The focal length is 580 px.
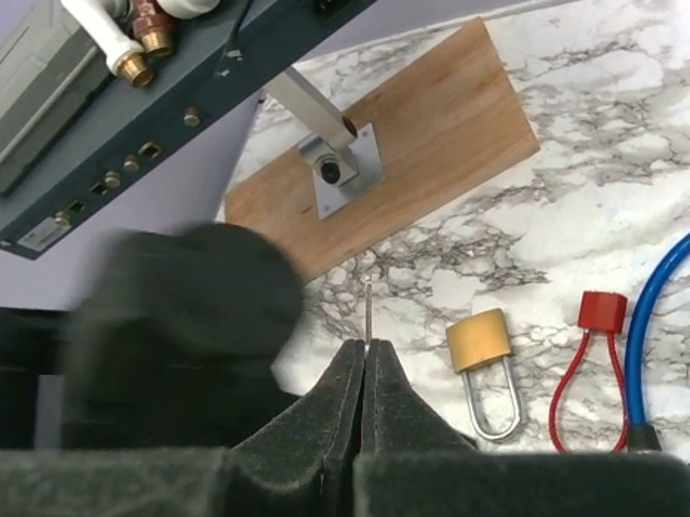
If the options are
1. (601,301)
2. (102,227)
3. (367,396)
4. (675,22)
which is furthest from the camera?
(102,227)

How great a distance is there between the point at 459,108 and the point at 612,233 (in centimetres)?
24.2

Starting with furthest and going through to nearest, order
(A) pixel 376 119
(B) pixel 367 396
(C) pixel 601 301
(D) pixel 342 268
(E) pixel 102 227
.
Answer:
(E) pixel 102 227 → (A) pixel 376 119 → (D) pixel 342 268 → (C) pixel 601 301 → (B) pixel 367 396

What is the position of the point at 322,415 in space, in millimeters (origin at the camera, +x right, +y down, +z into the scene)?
(-4, 25, 94)

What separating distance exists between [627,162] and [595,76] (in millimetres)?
112

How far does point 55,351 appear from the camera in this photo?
0.239 metres

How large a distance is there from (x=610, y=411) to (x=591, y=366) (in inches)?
1.53

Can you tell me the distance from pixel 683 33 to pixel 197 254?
0.534 meters

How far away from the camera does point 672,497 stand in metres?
0.030

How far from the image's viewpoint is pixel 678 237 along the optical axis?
0.450 m

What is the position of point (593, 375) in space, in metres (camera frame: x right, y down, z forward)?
(0.200, 0.094, 0.451)

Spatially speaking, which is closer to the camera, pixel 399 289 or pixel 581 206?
pixel 581 206

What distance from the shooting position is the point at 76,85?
0.467 metres

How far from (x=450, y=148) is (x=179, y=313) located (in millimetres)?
505

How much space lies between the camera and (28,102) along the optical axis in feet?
1.535

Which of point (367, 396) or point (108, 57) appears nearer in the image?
point (367, 396)

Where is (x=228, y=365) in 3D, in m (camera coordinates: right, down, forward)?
(-0.036, 0.033, 0.182)

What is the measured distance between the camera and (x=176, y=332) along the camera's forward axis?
0.176m

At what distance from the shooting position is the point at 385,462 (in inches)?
1.33

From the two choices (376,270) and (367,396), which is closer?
(367,396)

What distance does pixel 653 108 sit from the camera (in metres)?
0.512

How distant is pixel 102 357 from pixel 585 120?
0.512m

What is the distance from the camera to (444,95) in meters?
0.676
